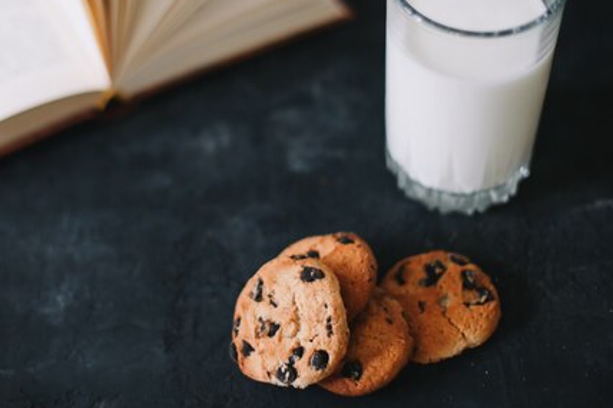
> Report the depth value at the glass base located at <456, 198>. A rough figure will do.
~79 cm
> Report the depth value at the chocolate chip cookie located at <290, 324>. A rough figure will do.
~72 cm
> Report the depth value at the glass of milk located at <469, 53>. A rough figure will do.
~72 cm
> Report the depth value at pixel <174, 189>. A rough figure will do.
~82 cm
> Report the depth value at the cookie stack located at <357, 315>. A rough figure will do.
~73 cm
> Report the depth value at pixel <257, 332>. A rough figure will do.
~73 cm
